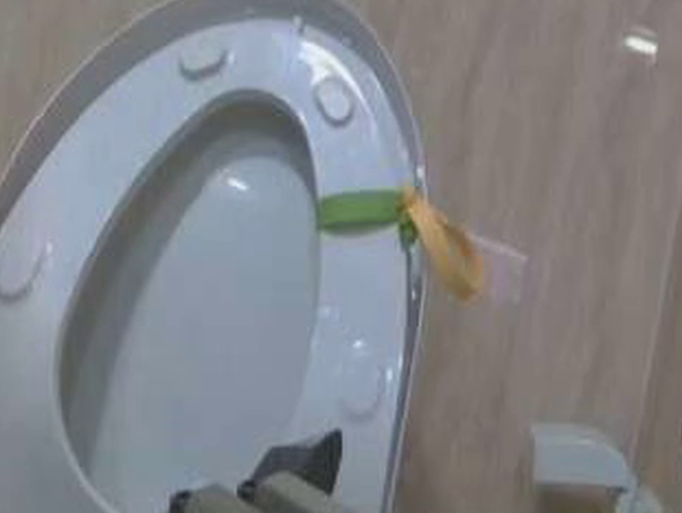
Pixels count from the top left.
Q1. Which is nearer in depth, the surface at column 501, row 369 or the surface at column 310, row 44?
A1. That would be the surface at column 310, row 44.

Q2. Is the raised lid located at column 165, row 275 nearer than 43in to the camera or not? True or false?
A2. True

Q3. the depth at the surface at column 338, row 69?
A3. That's 27.5in.

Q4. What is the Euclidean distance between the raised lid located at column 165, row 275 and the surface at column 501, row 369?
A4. 17.9in or so.

